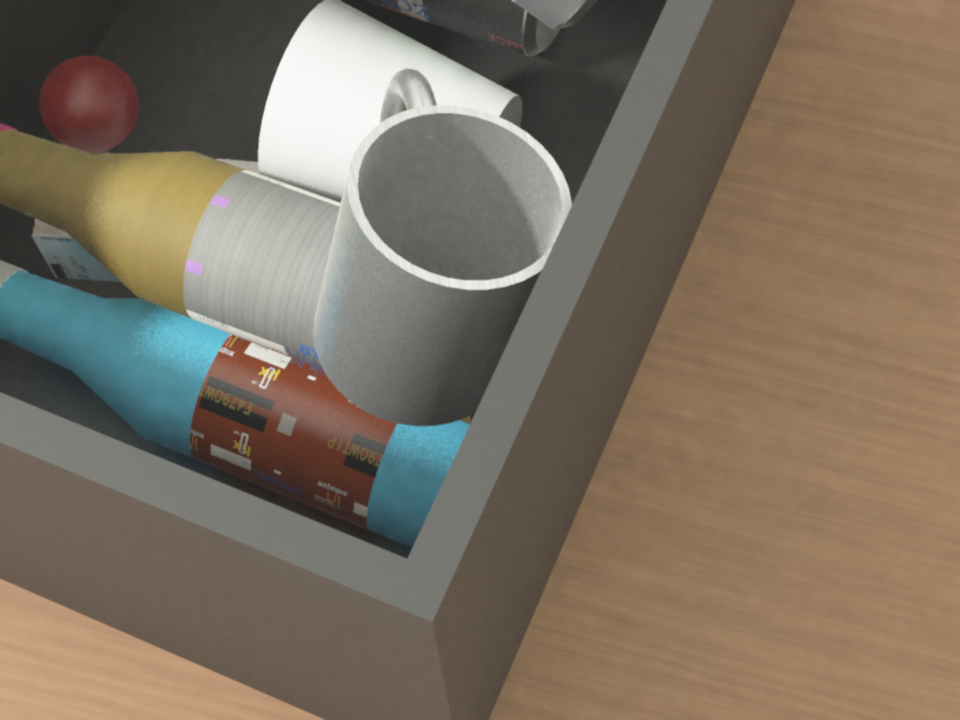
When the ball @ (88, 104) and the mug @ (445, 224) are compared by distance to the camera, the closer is the mug.
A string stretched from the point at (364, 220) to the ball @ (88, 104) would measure 23 cm.
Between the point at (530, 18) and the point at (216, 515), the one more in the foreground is the point at (216, 515).
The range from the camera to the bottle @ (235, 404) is 61 cm.
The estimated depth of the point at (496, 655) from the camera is 57 cm.
